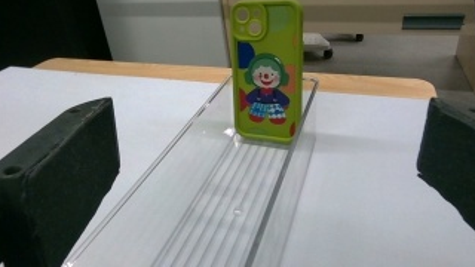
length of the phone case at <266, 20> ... 5.8 inches
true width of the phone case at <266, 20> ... 2.9 inches
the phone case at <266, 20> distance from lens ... 12.8 inches
